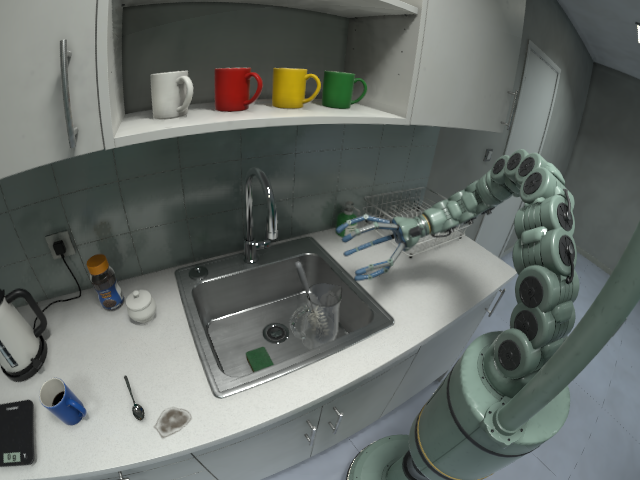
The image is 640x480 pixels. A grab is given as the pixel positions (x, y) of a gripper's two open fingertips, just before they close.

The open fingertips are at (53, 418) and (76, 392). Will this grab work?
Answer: Yes

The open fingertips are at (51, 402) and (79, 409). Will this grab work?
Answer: No

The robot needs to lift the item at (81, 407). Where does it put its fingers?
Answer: [[53, 418], [76, 393]]

